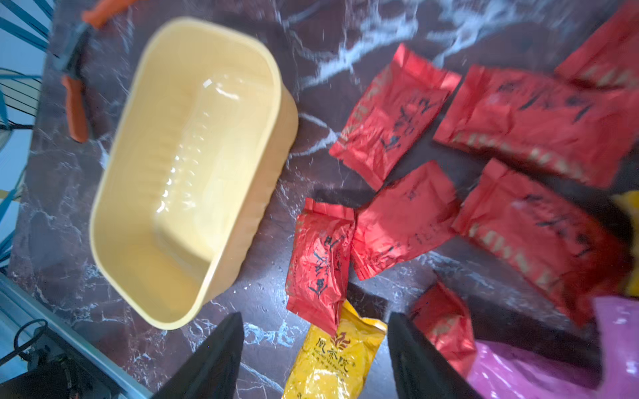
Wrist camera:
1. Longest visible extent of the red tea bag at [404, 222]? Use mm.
Approx. 94 millimeters
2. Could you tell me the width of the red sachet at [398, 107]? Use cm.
Approx. 5.3 centimeters
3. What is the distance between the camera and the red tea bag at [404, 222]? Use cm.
Approx. 17.1 centimeters
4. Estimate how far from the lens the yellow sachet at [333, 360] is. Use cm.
Approx. 17.7 centimeters
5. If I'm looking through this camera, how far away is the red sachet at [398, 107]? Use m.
Approx. 0.173 meters
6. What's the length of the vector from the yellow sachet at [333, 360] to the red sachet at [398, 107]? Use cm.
Approx. 19.1 centimeters
